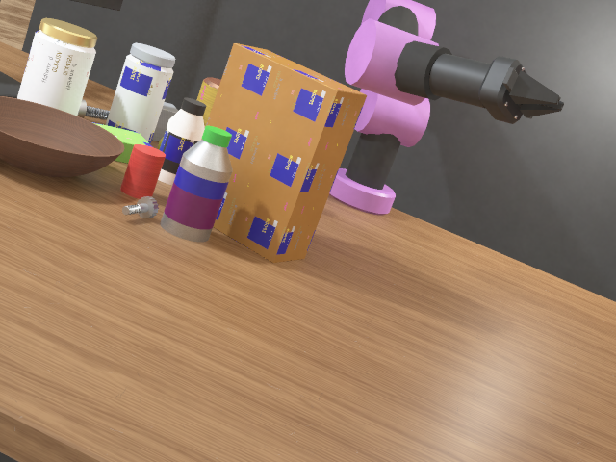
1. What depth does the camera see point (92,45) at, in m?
1.199 m
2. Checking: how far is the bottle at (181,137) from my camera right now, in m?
1.164 m
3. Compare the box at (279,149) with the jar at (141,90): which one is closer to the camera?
the box
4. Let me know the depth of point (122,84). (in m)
1.274 m
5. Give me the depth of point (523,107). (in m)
1.049 m
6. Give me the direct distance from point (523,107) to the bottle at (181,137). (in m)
0.419 m
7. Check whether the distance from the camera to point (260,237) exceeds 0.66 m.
yep
